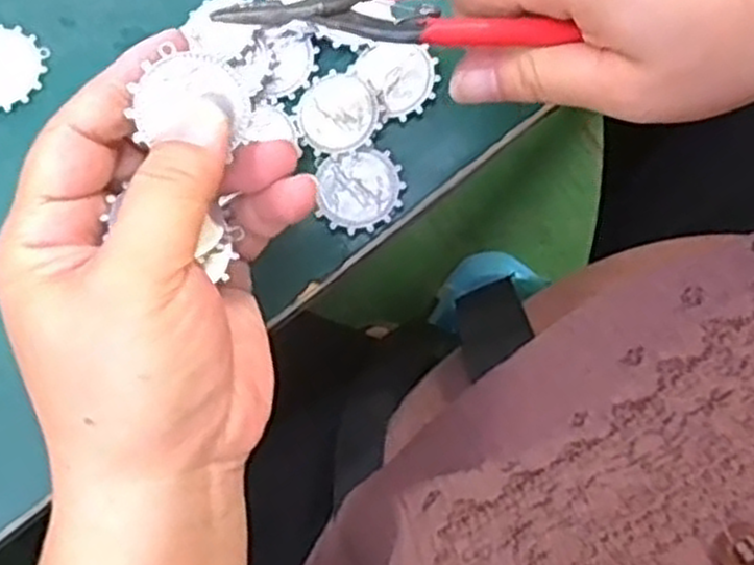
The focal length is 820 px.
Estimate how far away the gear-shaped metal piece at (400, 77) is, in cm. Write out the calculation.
Opposite edges: (374, 43), (422, 110)
Actual size ≈ 3.1 cm
Apparent size = √((422 - 374)² + (110 - 43)²) = 82 px
Distance from the camera = focal length · actual size / apparent size = 820 · 3.1 / 82 = 31.0 cm
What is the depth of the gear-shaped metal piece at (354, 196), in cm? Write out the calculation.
Opposite edges: (316, 188), (405, 188)
Actual size ≈ 3.3 cm
Apparent size = 405 - 316 = 89 px
Distance from the camera = focal length · actual size / apparent size = 820 · 3.3 / 89 = 30.4 cm
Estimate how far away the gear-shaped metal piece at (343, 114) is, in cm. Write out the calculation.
Opposite edges: (294, 114), (380, 114)
Actual size ≈ 3.3 cm
Apparent size = 380 - 294 = 86 px
Distance from the camera = focal length · actual size / apparent size = 820 · 3.3 / 86 = 31.5 cm
